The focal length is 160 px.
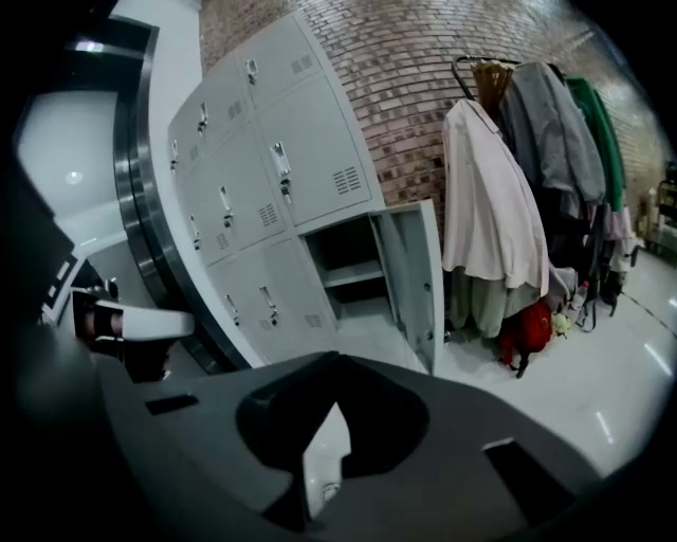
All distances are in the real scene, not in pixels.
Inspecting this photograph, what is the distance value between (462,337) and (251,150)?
4.907 ft

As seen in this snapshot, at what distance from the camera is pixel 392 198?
77.9 centimetres

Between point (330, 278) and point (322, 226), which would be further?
point (330, 278)

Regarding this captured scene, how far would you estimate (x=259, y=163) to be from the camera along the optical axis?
0.446m

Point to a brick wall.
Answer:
[423, 74]

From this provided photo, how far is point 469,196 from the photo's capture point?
47.5 centimetres

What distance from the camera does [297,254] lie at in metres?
0.542

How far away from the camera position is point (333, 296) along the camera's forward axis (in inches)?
30.08

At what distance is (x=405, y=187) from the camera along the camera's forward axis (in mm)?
742

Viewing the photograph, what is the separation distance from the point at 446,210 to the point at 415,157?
1.073ft

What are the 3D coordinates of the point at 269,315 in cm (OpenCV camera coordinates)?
(-32.7, 22.5, 70.7)

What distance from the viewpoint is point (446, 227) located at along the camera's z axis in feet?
2.035

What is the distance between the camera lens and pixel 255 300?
2.269 ft

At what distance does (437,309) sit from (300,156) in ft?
1.720

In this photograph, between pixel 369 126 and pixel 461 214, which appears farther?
pixel 369 126

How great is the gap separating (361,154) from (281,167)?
246mm

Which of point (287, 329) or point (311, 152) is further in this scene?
point (287, 329)

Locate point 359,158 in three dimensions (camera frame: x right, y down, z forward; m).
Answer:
(0.057, -0.300, 0.382)
